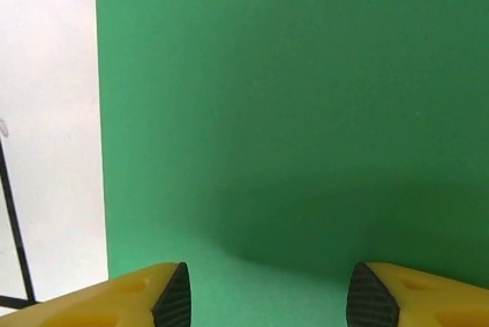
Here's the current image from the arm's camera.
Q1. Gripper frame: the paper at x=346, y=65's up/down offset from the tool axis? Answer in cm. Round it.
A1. Up by 4 centimetres

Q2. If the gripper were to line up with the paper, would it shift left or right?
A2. Right

